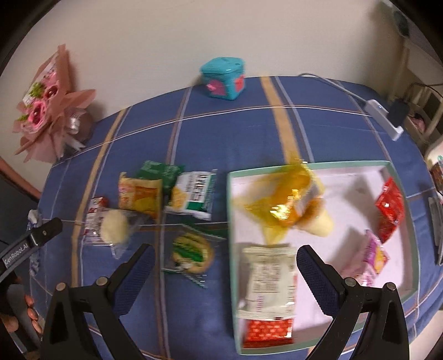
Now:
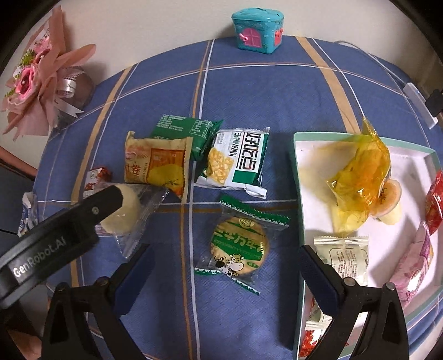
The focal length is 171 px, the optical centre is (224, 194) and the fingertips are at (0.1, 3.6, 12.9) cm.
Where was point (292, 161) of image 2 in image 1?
[227, 194]
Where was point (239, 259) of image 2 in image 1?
[189, 261]
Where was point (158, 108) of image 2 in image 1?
[144, 152]
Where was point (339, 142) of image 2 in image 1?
[272, 174]
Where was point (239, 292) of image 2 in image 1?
[193, 288]
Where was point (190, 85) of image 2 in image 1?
[167, 133]
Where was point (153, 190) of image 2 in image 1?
[138, 215]
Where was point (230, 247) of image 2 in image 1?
[183, 253]
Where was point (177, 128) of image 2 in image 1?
[154, 171]
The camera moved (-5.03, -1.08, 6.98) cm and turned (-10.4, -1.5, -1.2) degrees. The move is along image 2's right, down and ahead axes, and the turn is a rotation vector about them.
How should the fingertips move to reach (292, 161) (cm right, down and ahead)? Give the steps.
Same point in image 1: (227, 194)
Lens distortion: too large to triangulate
Depth by eye ≈ 15.3 cm
Right of the camera ≈ 6.6 cm
Down from the camera ≈ -3.2 cm
Offset = (right, down, depth) − fingertips = (6.6, -3.2, 15.3) − (0.1, 3.6, 12.9) = (6.5, -6.8, 2.4) cm
Between the fingers? no
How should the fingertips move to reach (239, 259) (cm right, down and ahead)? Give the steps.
Same point in image 1: (189, 261)
Lens distortion: too large to triangulate
Depth by eye ≈ 13.3 cm
Right of the camera ≈ 1.2 cm
Down from the camera ≈ 5.3 cm
Offset = (right, down, depth) − fingertips = (1.2, 5.3, 13.3) − (0.1, 3.6, 12.9) = (1.1, 1.7, 0.4) cm
Between the fingers? maybe
